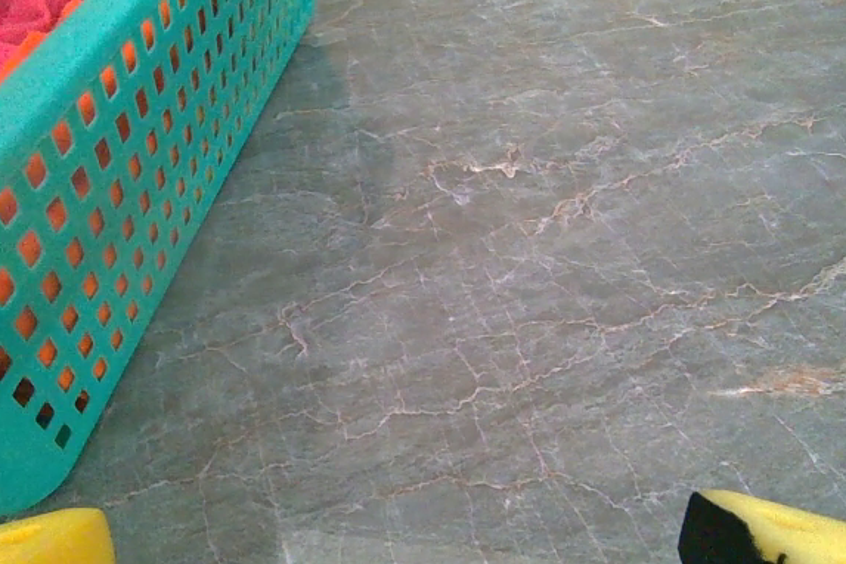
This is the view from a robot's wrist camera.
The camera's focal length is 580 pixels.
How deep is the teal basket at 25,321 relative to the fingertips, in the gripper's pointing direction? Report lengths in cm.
3.9 centimetres forward.
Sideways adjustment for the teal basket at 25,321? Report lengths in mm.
From here, 78 millimetres to the left.
